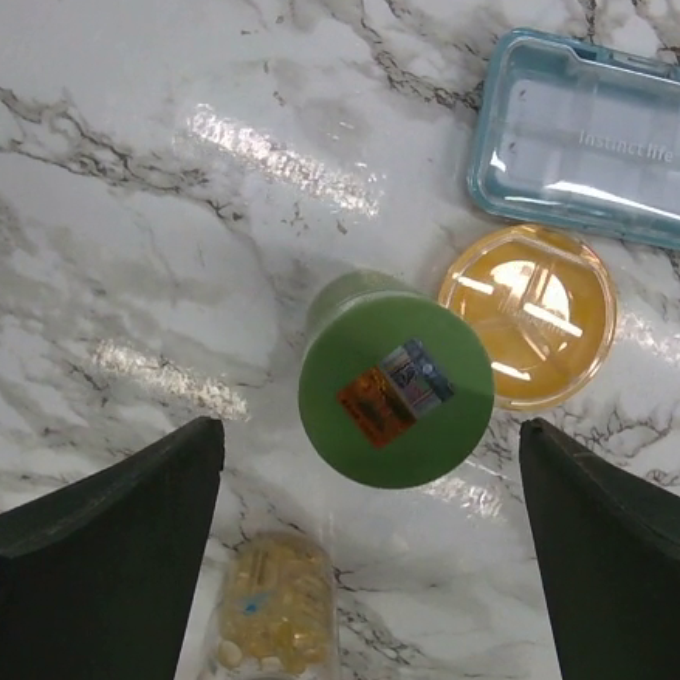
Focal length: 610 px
<question>Does hugging the left side of the frame give less or more clearance from the blue container seen at x=606, y=143 than hugging the right side?</question>
<answer>more</answer>
<question>Which half of the photo, right or left, would you crop off to keep the blue container seen at x=606, y=143?</question>
<answer>left</answer>
